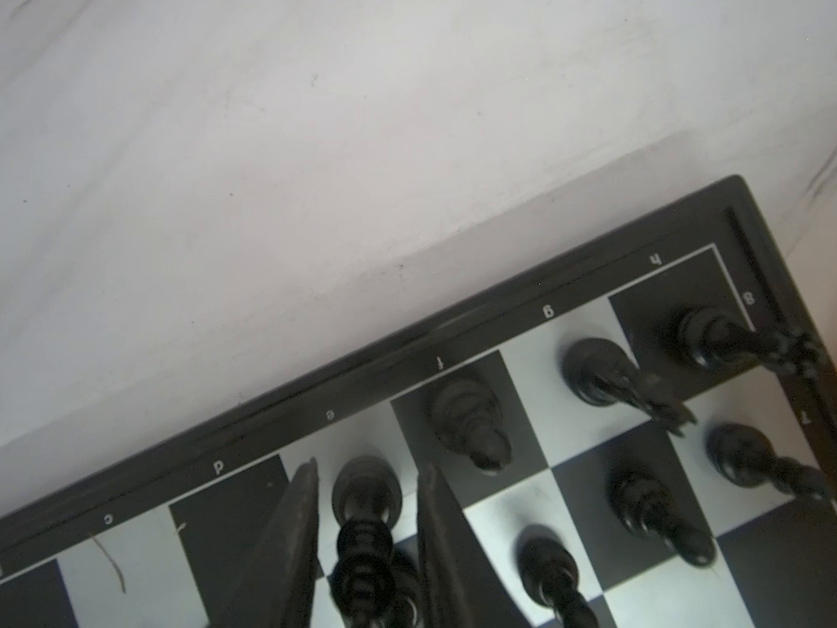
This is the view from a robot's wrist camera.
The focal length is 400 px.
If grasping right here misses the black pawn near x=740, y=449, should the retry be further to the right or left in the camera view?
Right.
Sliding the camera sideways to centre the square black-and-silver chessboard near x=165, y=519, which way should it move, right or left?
Left.
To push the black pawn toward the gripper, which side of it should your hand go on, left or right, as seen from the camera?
Right.
